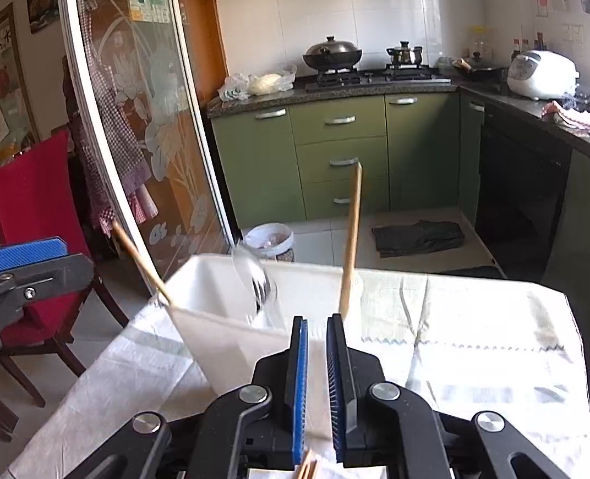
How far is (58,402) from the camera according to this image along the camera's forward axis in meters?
1.114

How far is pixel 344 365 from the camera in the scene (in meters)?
0.090

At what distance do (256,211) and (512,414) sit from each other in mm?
1729

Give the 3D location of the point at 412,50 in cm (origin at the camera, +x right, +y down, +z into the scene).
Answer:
(62.7, -103.8, 156.4)

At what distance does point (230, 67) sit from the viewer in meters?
1.926

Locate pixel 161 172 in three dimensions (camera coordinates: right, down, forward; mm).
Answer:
(-482, -242, 1143)

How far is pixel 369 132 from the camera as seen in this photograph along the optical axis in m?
1.591

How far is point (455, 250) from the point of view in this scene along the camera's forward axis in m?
1.570

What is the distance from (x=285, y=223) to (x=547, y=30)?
1829 mm

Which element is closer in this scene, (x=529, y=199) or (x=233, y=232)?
(x=529, y=199)

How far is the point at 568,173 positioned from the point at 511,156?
0.353 meters

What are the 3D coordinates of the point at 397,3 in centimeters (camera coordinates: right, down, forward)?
(60.6, -145.3, 164.0)

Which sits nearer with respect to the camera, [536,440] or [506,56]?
[536,440]

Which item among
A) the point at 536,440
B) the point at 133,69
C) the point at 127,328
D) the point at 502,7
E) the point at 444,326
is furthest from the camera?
the point at 502,7

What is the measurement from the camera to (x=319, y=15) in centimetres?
172.5

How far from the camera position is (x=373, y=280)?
1.470 feet

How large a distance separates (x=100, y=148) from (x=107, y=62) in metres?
0.295

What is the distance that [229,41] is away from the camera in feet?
6.027

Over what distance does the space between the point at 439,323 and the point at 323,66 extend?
1612mm

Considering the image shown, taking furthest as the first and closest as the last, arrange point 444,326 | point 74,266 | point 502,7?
point 502,7, point 444,326, point 74,266

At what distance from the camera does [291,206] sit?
185.7 cm

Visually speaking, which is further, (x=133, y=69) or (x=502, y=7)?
(x=502, y=7)

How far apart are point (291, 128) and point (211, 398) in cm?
146.5
